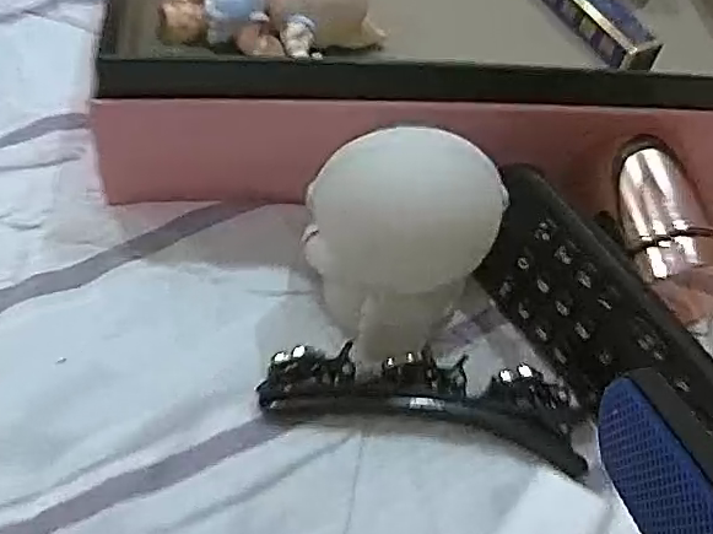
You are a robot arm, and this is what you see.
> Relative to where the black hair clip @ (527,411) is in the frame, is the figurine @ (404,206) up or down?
up
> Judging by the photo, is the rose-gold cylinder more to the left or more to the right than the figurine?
right
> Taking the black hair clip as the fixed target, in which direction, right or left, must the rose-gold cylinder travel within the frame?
left
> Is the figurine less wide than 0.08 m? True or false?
True
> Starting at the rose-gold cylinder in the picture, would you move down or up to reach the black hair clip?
down
